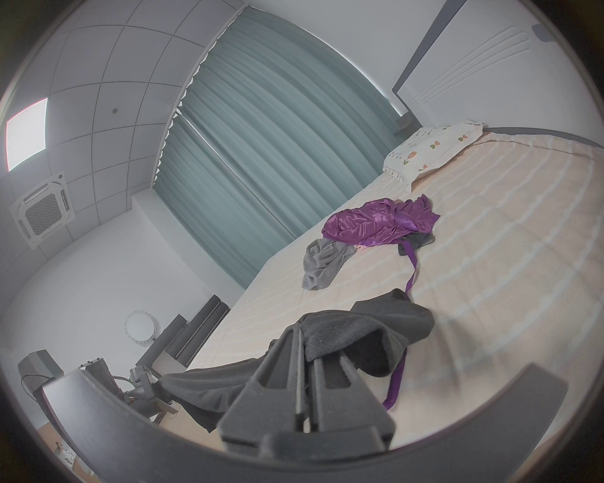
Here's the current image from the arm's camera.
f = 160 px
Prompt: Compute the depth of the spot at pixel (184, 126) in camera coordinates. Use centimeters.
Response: The spot at pixel (184, 126) sits about 164.5 centimeters away.

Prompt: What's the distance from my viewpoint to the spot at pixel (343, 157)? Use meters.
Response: The camera is 1.432 meters from the spot at pixel (343, 157).

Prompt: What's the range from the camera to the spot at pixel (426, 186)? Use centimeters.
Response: Its depth is about 49.8 centimeters.

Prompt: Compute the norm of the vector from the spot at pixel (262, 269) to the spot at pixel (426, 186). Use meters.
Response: Approximately 1.549 meters.

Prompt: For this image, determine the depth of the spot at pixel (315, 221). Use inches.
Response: Approximately 73.0 inches.

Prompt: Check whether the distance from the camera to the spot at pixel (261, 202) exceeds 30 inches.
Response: Yes.

